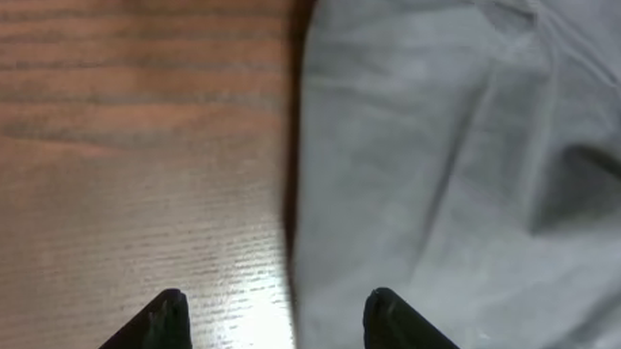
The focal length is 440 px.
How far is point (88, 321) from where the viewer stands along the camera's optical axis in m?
0.205

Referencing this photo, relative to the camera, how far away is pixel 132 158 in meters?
0.195

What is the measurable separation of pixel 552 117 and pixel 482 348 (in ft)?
0.427

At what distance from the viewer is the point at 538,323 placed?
25.8 cm

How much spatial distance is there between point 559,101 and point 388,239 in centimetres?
11.4

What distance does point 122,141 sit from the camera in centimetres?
19.2

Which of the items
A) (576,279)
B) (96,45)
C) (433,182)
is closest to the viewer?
(96,45)

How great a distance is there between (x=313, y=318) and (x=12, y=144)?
0.164 meters

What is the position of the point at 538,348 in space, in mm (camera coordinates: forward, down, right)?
(259, 97, 127)

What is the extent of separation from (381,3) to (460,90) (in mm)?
58

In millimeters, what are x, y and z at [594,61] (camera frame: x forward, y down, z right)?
(234, -59, 146)

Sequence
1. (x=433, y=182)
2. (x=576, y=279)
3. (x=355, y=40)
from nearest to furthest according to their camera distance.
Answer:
(x=355, y=40)
(x=433, y=182)
(x=576, y=279)

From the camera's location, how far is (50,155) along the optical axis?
18.7 centimetres

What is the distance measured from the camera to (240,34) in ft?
0.637

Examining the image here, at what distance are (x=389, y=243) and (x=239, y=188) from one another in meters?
0.083

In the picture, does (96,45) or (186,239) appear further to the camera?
(186,239)

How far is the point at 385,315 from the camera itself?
8.3 cm

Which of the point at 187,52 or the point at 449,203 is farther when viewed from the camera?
the point at 449,203

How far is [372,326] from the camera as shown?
3.64 inches

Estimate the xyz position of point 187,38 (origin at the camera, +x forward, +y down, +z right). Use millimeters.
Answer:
(190, -60, -55)

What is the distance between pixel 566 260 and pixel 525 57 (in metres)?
0.113

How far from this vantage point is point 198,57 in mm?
192

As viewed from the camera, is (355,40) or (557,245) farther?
(557,245)
